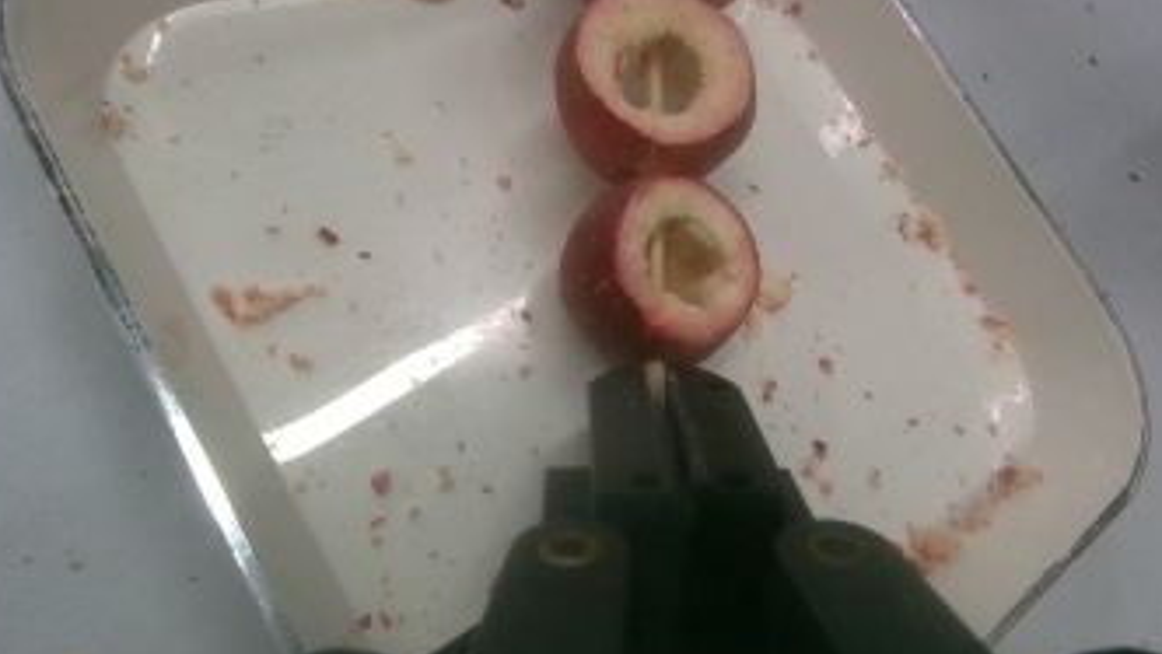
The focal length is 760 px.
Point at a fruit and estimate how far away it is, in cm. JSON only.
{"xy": [645, 40], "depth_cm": 9.9}
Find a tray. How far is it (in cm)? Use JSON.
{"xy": [327, 183], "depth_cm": 11.2}
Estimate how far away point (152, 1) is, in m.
0.11
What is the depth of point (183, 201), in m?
0.10
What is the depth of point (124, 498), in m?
0.09
